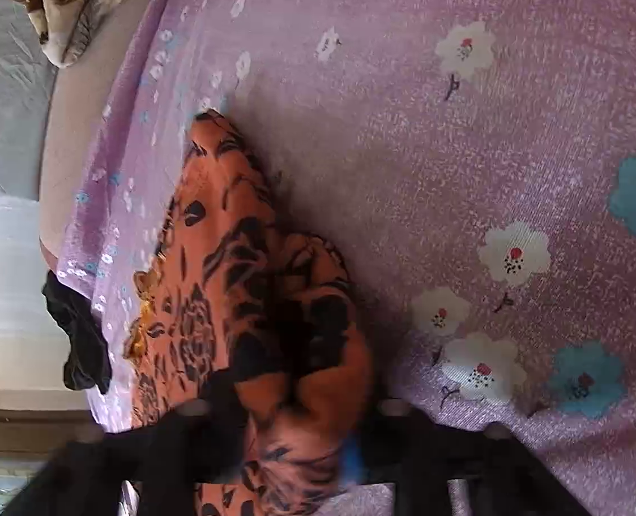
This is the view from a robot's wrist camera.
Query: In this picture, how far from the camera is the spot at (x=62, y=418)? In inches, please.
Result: 42.0 in
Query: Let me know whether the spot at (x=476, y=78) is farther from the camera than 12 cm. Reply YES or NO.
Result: NO
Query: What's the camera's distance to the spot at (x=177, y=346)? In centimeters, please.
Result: 23.6 cm
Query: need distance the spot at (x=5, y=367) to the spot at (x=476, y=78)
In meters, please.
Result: 1.634 m
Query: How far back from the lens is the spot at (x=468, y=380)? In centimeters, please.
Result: 9.4 cm
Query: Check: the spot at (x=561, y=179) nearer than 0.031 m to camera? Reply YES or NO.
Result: NO
